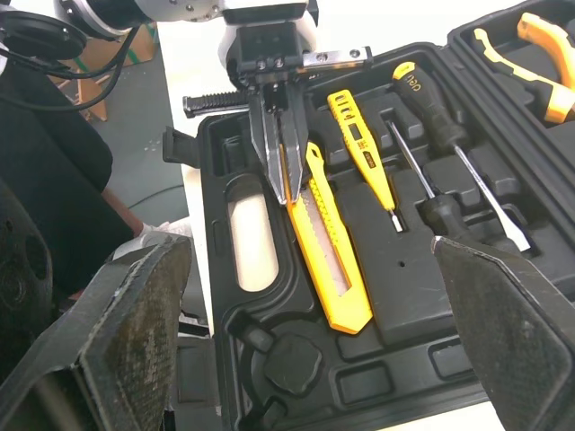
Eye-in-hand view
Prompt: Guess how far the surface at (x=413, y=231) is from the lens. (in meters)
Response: 0.19

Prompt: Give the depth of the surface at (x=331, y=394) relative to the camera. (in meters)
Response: 0.17

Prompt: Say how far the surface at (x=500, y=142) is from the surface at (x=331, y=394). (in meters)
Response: 0.17

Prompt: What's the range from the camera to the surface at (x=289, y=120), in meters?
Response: 0.22

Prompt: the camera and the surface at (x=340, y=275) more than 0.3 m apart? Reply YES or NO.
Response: NO

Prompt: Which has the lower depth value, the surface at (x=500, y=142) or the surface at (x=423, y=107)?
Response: surface at (x=500, y=142)

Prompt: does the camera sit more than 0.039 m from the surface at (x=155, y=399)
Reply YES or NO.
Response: YES

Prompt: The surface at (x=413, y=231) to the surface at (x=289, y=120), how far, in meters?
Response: 0.10

